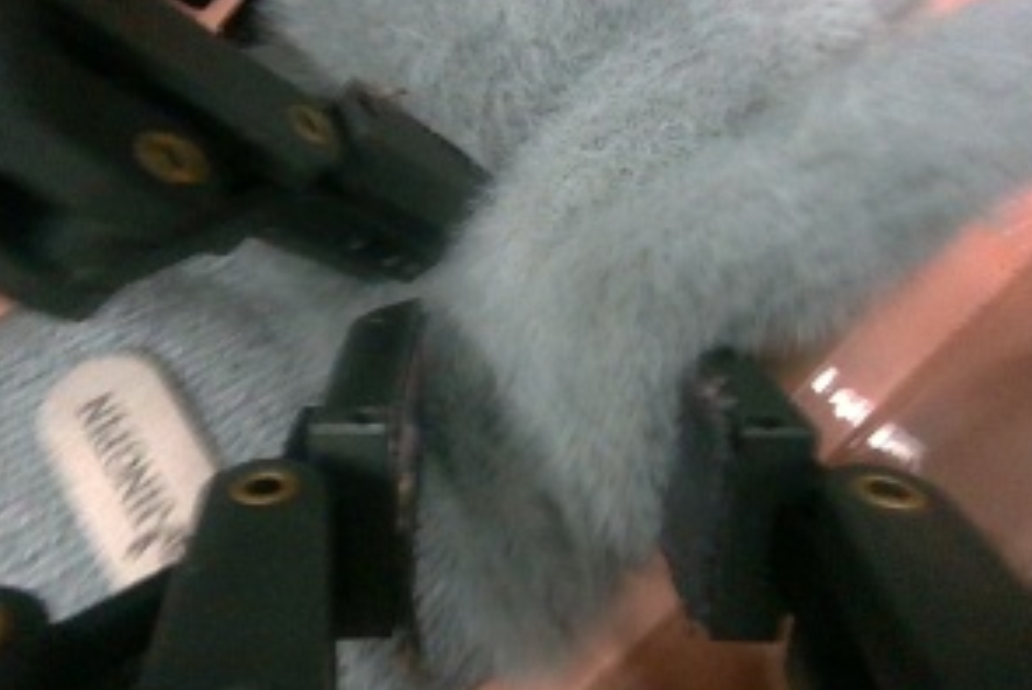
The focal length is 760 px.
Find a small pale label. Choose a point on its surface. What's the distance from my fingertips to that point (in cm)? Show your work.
Where the fingertips would meet: pixel (513, 376), depth ≈ 11.2 cm
Small pale label: pixel (131, 464), depth ≈ 11.3 cm
Ahead = object depth - fingertip depth = 11.3 - 11.2 = 0.1 cm
Right of the fingertips ≈ -5.7 cm
Down from the fingertips ≈ 1.3 cm
Straight-line distance = sqrt(ahead^2 + right^2 + down^2) = sqrt(0.1^2 + (-5.7)^2 + 1.3^2) = 5.8 cm
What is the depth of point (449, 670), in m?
0.12
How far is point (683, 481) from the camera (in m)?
0.09
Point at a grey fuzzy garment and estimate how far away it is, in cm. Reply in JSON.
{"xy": [746, 141], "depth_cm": 9.5}
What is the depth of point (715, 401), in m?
0.08
